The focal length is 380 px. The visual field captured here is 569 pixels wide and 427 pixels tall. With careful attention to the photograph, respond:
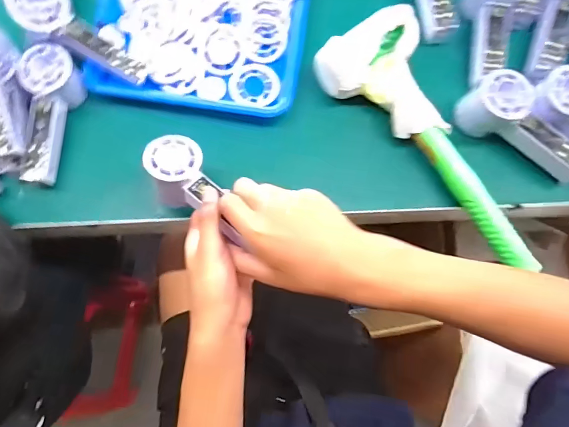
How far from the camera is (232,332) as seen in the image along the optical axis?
1.093ft

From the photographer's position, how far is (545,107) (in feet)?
1.494

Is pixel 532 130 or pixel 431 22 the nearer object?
pixel 532 130

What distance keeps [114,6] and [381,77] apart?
13.65 inches

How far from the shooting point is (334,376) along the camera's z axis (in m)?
0.518

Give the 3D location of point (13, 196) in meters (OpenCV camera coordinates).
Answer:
(-0.318, -0.020, 0.414)

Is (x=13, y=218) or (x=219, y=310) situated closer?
(x=219, y=310)

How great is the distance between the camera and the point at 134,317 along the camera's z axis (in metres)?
0.959

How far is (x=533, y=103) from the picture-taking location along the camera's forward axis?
45.2cm

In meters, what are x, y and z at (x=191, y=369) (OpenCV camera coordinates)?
(-0.087, 0.143, 0.331)

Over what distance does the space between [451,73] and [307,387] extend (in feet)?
1.528

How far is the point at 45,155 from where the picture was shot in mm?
412

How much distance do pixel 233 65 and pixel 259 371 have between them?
1.405ft

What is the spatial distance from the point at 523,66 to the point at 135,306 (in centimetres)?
92.9

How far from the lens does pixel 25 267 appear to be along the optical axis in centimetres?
36.3

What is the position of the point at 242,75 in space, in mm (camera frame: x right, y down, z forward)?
(-56, -171, 485)

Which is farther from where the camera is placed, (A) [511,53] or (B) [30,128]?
(A) [511,53]

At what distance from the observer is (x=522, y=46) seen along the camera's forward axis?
53.4 centimetres

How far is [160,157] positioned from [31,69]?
0.663 ft

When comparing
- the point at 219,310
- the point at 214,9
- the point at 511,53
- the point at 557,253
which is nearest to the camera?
the point at 219,310

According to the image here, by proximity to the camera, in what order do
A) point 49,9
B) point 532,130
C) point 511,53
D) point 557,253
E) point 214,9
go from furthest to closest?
point 557,253 → point 511,53 → point 214,9 → point 532,130 → point 49,9

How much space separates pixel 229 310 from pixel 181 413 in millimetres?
113

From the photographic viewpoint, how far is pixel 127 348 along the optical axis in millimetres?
937
